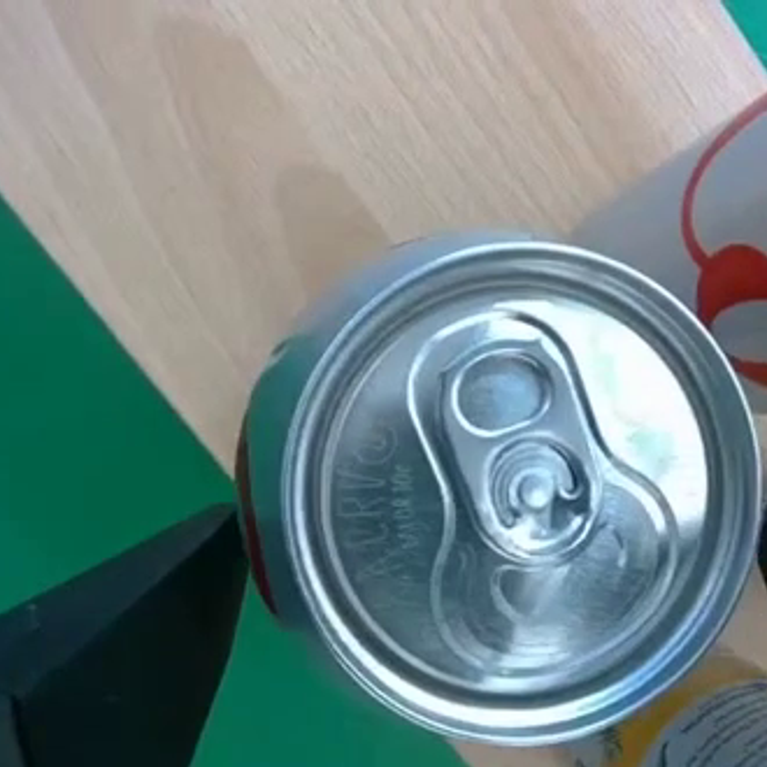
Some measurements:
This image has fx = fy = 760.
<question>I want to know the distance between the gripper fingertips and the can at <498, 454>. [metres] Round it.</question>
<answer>0.02 m.</answer>
